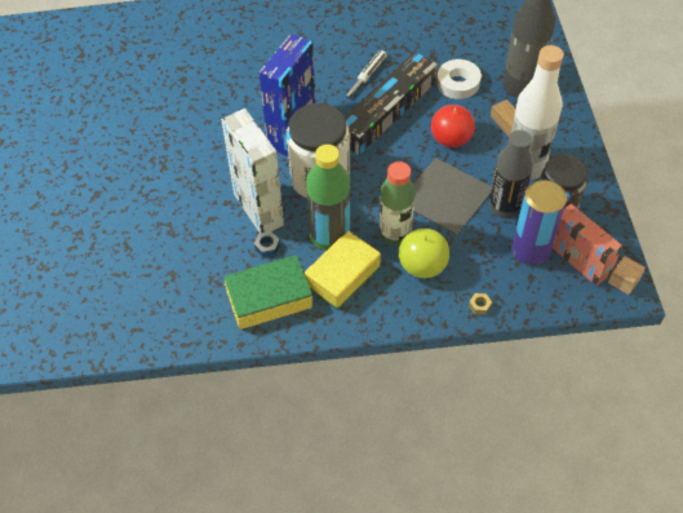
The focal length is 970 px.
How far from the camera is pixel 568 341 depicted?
2182mm

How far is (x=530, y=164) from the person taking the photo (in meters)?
1.354

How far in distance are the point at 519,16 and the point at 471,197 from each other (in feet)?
0.901

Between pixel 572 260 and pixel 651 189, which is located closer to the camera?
pixel 572 260

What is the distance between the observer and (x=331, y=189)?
130.0cm

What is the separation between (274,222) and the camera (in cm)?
141.9

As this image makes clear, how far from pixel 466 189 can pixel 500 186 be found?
0.087 m

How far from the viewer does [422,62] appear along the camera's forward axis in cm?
155.9

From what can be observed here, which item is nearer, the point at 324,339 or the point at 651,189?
the point at 324,339

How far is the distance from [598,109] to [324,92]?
46.99 inches

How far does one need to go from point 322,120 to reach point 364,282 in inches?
9.34

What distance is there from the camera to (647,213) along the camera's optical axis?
2.372 m

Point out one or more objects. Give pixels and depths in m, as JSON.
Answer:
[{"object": "sponge", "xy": [269, 291], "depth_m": 1.332}, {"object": "block", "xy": [626, 275], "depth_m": 1.347}, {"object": "box", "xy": [253, 171], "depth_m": 1.301}, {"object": "bottle", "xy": [328, 198], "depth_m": 1.308}]

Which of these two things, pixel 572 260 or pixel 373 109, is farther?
pixel 373 109

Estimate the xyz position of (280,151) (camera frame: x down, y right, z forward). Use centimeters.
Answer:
(-16.3, -9.4, 150.9)

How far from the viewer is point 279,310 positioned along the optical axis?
52.54 inches

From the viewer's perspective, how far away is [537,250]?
1.358 metres

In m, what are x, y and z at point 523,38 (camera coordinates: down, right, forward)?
(-0.324, 0.269, 1.469)
